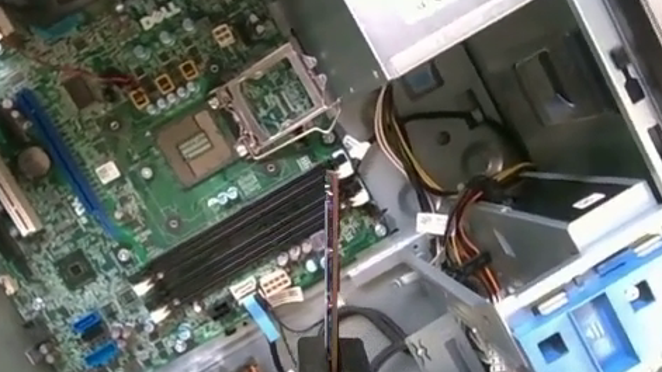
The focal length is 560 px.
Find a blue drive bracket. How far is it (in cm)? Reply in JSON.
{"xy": [614, 316], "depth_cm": 23.3}
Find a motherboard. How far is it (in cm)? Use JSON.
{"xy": [130, 156], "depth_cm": 36.4}
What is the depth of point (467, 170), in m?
0.39
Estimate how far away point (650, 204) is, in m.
0.24
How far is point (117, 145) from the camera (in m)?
0.36
